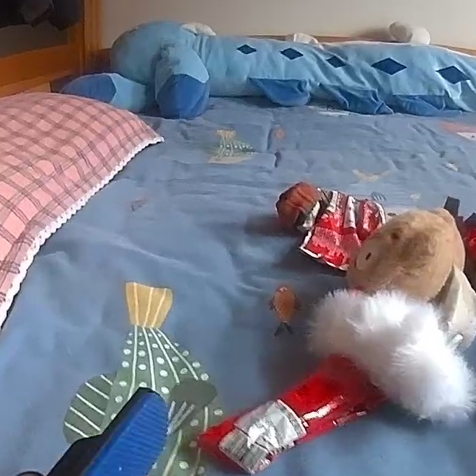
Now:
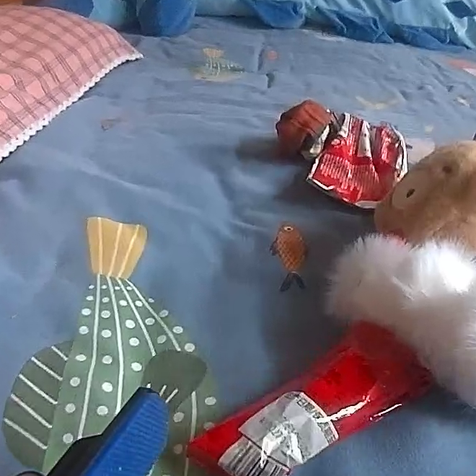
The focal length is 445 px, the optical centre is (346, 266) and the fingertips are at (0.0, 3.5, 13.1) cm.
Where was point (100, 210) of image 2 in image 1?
[134, 277]
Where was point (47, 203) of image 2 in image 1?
[91, 271]
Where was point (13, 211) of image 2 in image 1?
[64, 277]
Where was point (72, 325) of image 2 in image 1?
[116, 361]
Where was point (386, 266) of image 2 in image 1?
[346, 312]
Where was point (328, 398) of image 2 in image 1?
[299, 404]
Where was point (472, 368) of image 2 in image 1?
[406, 383]
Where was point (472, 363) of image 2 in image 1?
[400, 376]
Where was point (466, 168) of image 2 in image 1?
[408, 233]
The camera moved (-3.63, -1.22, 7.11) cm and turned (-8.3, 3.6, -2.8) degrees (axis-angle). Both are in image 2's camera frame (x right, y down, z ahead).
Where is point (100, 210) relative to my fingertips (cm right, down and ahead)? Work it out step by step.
In image 1: (134, 277)
Lens distortion: too large to triangulate
Depth ≈ 26.2 cm
Right of the camera ≈ -16.4 cm
Down from the camera ≈ -3.7 cm
Offset = (right, down, depth) − fingertips = (-16.4, -3.7, 26.2) − (0.0, 3.5, 13.1) = (-16.4, -7.2, 13.1) cm
If I closed now, would that point be between the fingertips? no
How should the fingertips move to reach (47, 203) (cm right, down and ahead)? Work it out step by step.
In image 1: (91, 271)
Lens distortion: too large to triangulate
Depth ≈ 25.3 cm
Right of the camera ≈ -20.5 cm
Down from the camera ≈ -4.3 cm
Offset = (right, down, depth) − fingertips = (-20.5, -4.3, 25.3) − (0.0, 3.5, 13.1) = (-20.5, -7.8, 12.2) cm
If I closed now, would that point be between the fingertips? no
